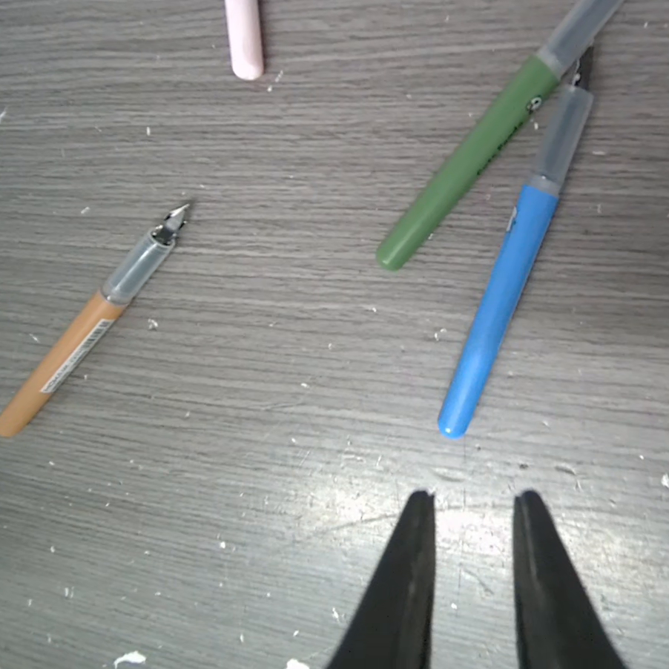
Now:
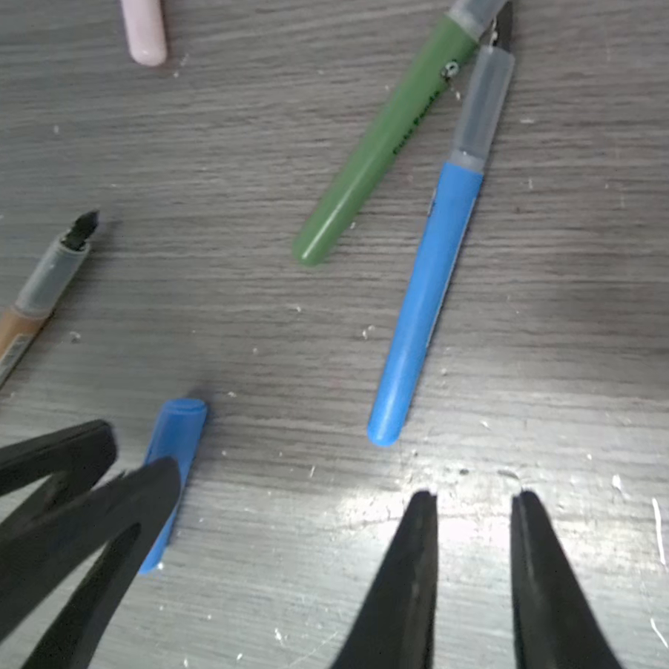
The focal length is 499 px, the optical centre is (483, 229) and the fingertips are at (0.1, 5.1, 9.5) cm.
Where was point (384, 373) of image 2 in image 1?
[456, 374]
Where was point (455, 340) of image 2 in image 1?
[522, 346]
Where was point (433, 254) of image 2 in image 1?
[509, 267]
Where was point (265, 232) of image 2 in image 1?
[346, 238]
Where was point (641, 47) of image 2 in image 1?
out of view
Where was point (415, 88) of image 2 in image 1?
[502, 118]
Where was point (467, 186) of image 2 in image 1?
[544, 208]
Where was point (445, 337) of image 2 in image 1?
[513, 342]
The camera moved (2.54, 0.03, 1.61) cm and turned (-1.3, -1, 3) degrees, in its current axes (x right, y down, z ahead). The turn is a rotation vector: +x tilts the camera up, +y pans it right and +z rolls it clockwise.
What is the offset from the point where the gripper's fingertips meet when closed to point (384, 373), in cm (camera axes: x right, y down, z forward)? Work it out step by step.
In image 1: (456, 374)
Lens distortion: small
Without the rotation = (456, 374) rotated by (1.3, 1, -3) degrees = (472, 363)
Disparity in x = 472 - 384 = 88 px
Pixels from centre = 472 - 483 = -11 px
Depth = (focal length · move right - pixels from centre · move ahead) / disparity = (499 · 2.54 - (-11) · 1.61) / 88 = (1267.46 - (-17.71)) / 88 = 1285.17 / 88 = 14.6 cm
Right of the camera ≈ -2.9 cm
Down from the camera ≈ 3.9 cm
Offset = (right, down, depth) - fingertips = (-2.9, 3.9, 14.6) - (0.1, 5.1, 9.5) = (-3.0, -1.2, 5.1) cm
Is that point where the fingertips would close? no
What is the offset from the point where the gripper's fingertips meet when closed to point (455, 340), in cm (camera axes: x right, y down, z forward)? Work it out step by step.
In image 1: (522, 346)
Lens distortion: small
Without the rotation = (522, 346) rotated by (1.3, 1, -3) degrees = (536, 332)
Disparity in x = 536 - 455 = 81 px
Pixels from centre = 536 - 483 = 53 px
Depth = (focal length · move right - pixels from centre · move ahead) / disparity = (499 · 2.54 - 53 · 1.61) / 81 = (1267.46 - 85.33) / 81 = 1182.13 / 81 = 14.6 cm
Right of the camera ≈ -0.8 cm
Down from the camera ≈ 3.0 cm
Offset = (right, down, depth) - fingertips = (-0.8, 3.0, 14.6) - (0.1, 5.1, 9.5) = (-0.9, -2.1, 5.1) cm
Is that point where the fingertips would close? no
